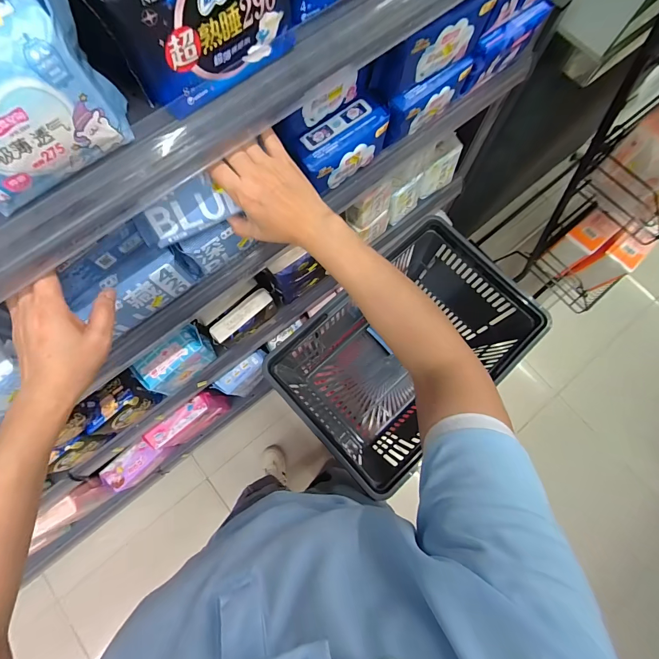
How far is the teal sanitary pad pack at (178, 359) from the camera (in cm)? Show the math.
Edges: (143, 386), (204, 335)
True size ≈ 17.1 cm
Apparent size = √((204 − 143)² + (386 − 335)²) = 80 px
Focal length ≈ 340 px
Distance = focal length × true size ÷ apparent size = 340 × 17.1 ÷ 80 = 72.7 cm
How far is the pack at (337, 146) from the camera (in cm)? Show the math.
Edges: (302, 171), (389, 116)
True size ≈ 14.8 cm
Apparent size = √((389 − 302)² + (171 − 116)²) = 103 px
Distance = focal length × true size ÷ apparent size = 340 × 14.8 ÷ 103 = 48.9 cm
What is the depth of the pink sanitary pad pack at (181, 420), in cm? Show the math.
Edges: (152, 448), (223, 395)
True size ≈ 25.8 cm
Apparent size = √((223 − 152)² + (448 − 395)²) = 89 px
Distance = focal length × true size ÷ apparent size = 340 × 25.8 ÷ 89 = 98.6 cm
